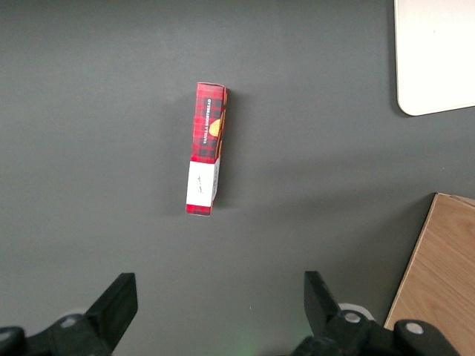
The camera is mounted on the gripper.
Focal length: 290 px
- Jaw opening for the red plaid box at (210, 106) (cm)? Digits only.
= 4.5
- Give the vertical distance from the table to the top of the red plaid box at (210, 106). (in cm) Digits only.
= 10.1
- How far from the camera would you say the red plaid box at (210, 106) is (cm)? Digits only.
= 43.8
